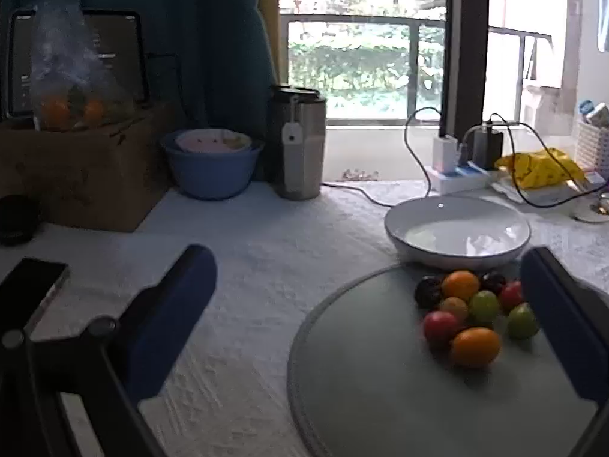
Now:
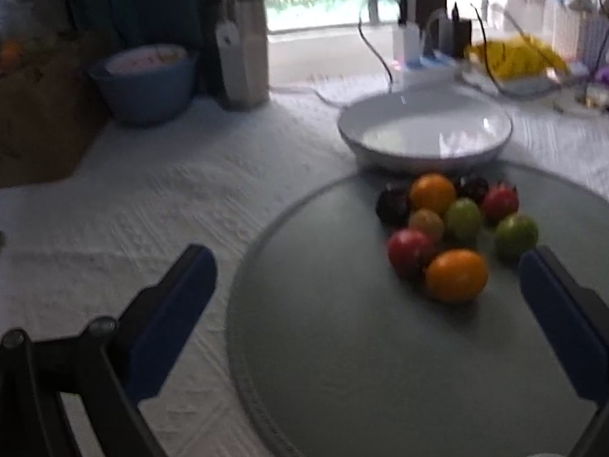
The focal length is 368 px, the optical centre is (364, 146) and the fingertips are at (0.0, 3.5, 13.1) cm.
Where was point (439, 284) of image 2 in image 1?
[461, 352]
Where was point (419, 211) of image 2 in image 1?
[449, 298]
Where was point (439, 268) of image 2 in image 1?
[462, 340]
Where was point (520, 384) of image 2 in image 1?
[520, 427]
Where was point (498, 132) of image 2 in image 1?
[519, 237]
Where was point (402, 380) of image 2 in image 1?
[428, 420]
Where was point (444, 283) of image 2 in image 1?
[465, 351]
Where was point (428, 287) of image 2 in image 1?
[453, 354]
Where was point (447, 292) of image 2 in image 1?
[468, 358]
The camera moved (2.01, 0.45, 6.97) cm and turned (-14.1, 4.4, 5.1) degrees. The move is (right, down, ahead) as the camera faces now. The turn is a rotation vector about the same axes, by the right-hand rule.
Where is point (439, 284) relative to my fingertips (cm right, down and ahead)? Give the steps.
Match in image 1: (461, 352)
Lens distortion: too large to triangulate
Estimated depth: about 19.3 cm
Right of the camera: about 4.2 cm
Down from the camera: about 7.8 cm
From the fingertips = (right, down, depth) - fingertips = (4.2, 7.8, 19.3) - (0.0, 3.5, 13.1) = (4.2, 4.3, 6.2) cm
If I closed now, would that point be between the fingertips? no
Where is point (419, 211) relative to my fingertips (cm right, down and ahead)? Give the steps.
Match in image 1: (449, 298)
Lens distortion: too large to triangulate
Estimated depth: about 24.9 cm
Right of the camera = (x - centre x) * depth / focal length = (419 - 364) * 24.9 / 368 = 3.7 cm
Down from the camera = (y - centre y) * depth / focal length = (211 - 146) * 24.9 / 368 = 4.4 cm
From the fingertips = (right, down, depth) - fingertips = (3.7, 4.4, 24.9) - (0.0, 3.5, 13.1) = (3.7, 0.9, 11.8) cm
If I closed now, would that point be between the fingertips? no
